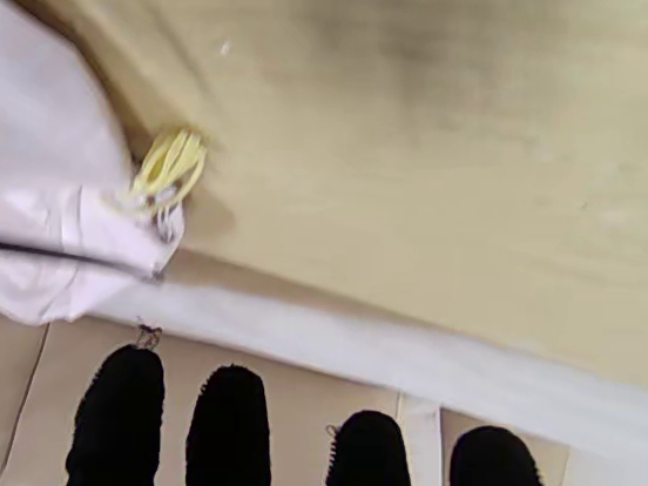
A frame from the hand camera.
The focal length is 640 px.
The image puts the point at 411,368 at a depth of 53.3 centimetres.
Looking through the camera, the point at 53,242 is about 52.3 centimetres away.
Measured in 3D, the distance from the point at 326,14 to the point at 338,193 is 15.2 centimetres.
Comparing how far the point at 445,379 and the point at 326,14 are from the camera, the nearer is the point at 326,14.
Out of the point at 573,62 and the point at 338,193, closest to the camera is the point at 573,62.
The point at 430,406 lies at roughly 51.4 centimetres from the camera.
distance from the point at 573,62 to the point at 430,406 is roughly 33.9 centimetres
